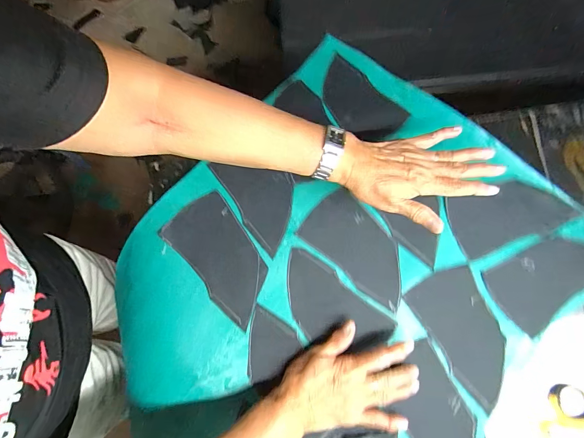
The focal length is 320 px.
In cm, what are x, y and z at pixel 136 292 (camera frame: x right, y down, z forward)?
(-21.9, 10.3, 44.6)

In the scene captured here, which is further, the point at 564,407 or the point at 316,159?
the point at 564,407

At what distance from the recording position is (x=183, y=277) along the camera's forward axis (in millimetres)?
430

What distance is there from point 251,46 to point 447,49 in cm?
89.1

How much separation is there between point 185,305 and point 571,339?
49.6 centimetres

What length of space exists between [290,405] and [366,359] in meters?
0.100

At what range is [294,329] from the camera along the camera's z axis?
413 mm

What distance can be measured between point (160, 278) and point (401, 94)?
1.419ft

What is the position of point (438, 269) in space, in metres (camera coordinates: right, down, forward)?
(0.191, 0.066, 0.422)

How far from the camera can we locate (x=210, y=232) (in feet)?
1.446

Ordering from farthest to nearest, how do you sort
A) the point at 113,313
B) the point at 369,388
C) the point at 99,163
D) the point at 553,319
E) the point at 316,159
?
1. the point at 99,163
2. the point at 113,313
3. the point at 553,319
4. the point at 369,388
5. the point at 316,159

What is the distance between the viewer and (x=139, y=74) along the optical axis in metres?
0.265

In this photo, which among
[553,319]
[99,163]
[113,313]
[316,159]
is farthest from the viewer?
[99,163]

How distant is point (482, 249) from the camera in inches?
16.62

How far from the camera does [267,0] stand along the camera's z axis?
131.8 centimetres

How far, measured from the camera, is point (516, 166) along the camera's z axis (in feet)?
1.399

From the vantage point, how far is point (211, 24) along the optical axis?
138.6 centimetres

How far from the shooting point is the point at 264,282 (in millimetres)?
425

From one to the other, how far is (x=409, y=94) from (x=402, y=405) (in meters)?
0.423

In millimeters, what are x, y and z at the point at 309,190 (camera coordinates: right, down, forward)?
(24, -40, 440)

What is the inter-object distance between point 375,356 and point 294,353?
10.2 cm

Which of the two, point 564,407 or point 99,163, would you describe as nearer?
point 564,407

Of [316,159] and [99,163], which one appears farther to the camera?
[99,163]
